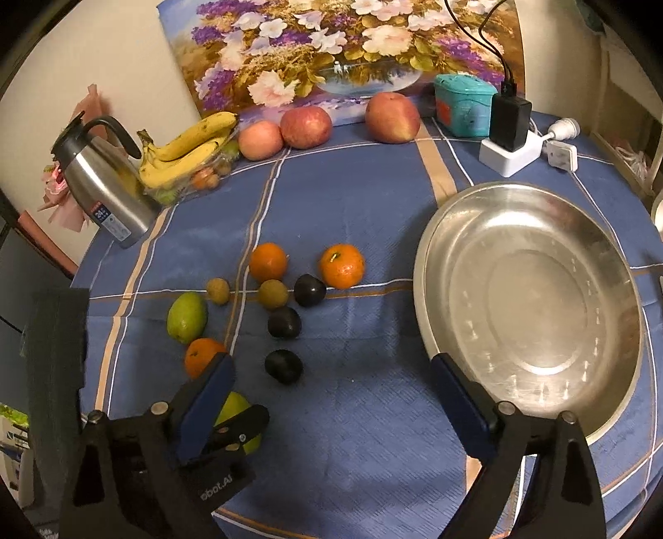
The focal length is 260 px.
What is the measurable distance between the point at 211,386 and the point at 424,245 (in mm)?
160

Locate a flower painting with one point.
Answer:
(331, 54)

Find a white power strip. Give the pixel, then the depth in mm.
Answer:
[507, 160], 214 mm

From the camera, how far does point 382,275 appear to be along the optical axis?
20.5 centimetres

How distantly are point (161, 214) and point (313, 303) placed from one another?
0.371 metres

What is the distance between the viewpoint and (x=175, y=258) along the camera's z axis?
0.295 m

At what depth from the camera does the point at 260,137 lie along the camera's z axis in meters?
0.328

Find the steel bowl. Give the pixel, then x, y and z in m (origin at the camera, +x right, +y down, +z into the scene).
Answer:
(534,299), at (0.169, 0.012, 0.159)

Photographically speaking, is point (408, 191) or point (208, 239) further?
point (208, 239)

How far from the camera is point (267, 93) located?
1.073 feet

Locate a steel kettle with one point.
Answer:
[99,191]

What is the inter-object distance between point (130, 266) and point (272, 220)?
278 mm

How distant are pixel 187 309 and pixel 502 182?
0.319m

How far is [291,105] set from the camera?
34.3 cm

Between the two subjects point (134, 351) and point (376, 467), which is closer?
point (376, 467)

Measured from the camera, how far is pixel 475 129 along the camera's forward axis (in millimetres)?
267

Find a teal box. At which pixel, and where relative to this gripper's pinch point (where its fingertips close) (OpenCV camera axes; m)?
[462, 103], offset (0.173, -0.273, 0.107)

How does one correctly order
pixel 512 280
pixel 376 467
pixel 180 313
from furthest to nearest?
pixel 180 313
pixel 512 280
pixel 376 467

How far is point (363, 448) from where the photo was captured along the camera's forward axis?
143mm

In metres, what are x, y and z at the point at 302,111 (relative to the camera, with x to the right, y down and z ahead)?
(-0.040, -0.250, 0.304)

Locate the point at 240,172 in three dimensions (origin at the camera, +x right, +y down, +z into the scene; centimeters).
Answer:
(-14.3, -17.8, 35.9)

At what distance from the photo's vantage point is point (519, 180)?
0.730ft
